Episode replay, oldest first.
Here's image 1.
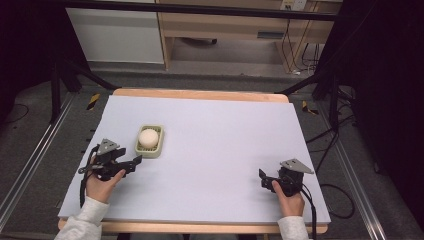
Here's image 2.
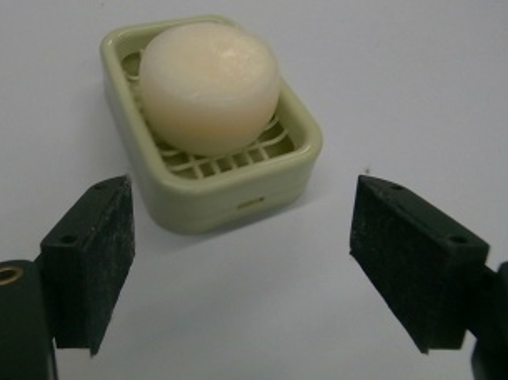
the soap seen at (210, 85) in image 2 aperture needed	7 cm
